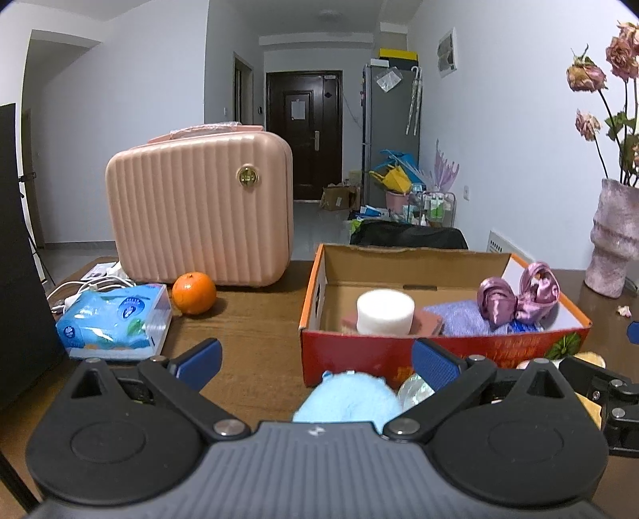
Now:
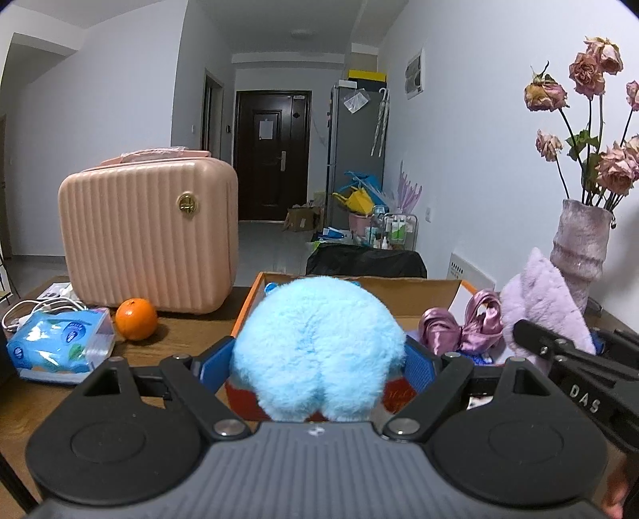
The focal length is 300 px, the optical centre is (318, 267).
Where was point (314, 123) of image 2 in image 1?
[346, 102]
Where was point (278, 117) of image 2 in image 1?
[310, 98]
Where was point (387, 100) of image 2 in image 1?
[420, 78]
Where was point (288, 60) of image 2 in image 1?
[316, 40]
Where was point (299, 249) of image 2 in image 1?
[335, 227]
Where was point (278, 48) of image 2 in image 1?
[306, 29]
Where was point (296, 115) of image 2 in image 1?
[328, 95]
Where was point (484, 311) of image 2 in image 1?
[537, 283]
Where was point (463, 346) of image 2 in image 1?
[519, 315]
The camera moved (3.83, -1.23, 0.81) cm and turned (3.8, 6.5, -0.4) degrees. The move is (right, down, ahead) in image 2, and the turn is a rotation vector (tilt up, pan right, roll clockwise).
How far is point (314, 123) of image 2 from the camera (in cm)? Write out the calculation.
Same point in image 1: (346, 102)
Lens distortion: too large to triangulate
Estimated depth ~ 426.7 cm
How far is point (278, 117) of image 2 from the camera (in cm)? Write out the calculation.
Same point in image 1: (310, 98)
Lens distortion: too large to triangulate
Estimated depth ~ 421.1 cm
